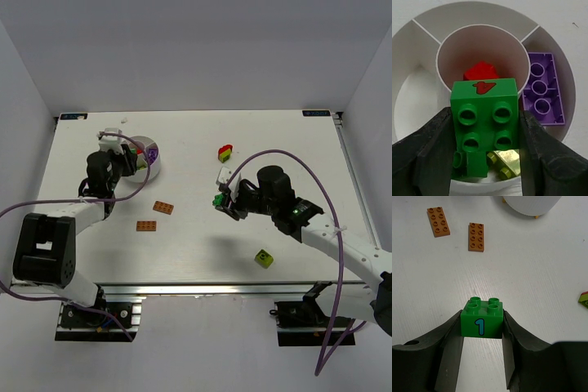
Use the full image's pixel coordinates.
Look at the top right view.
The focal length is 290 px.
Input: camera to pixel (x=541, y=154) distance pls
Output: 8.7 centimeters
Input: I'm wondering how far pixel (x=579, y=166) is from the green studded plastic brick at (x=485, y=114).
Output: 6.8 centimeters
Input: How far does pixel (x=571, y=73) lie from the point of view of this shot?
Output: 22.1 centimeters
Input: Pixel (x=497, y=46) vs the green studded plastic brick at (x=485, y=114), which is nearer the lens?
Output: the green studded plastic brick at (x=485, y=114)
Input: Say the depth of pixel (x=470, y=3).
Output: 23.7 centimeters
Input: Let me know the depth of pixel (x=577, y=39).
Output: 35.7 centimeters
